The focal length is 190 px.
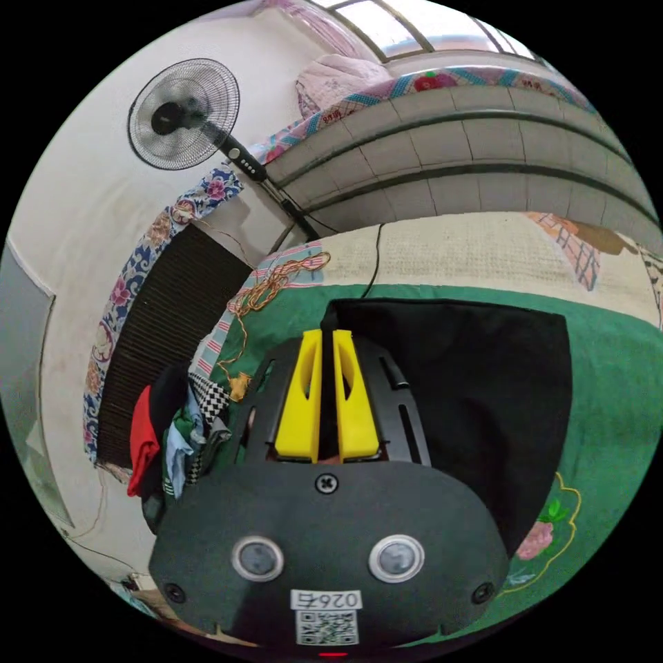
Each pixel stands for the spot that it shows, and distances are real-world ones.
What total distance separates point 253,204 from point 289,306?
3.185ft

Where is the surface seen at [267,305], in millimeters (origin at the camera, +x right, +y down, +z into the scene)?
(-206, -99, 591)

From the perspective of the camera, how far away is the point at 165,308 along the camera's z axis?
68.3cm

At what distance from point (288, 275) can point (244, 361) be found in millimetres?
303

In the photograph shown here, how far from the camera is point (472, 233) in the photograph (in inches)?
12.23

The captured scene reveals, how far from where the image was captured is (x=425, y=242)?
36.6 cm

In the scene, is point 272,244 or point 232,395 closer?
point 232,395

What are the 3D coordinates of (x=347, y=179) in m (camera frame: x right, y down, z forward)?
(0.072, -0.797, 0.795)

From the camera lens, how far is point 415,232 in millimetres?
398

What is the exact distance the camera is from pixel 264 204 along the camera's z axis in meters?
1.058

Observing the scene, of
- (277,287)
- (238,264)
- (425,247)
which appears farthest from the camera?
(238,264)

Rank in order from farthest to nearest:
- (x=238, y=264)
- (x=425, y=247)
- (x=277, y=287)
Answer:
(x=238, y=264) > (x=277, y=287) > (x=425, y=247)

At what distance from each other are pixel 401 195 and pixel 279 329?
865 millimetres

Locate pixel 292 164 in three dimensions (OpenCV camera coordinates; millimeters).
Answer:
(-211, -902, 771)

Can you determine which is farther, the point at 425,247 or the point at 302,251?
the point at 302,251

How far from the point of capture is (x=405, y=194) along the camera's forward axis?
2.468 feet

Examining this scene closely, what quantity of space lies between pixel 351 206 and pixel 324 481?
118.9 centimetres

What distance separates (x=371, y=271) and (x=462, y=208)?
0.741 metres

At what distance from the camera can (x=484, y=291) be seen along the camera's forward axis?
0.813 ft

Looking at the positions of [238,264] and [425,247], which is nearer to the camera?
[425,247]

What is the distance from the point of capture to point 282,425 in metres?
0.066

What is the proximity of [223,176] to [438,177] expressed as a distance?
1.066 meters

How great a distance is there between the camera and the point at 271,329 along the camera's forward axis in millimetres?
520
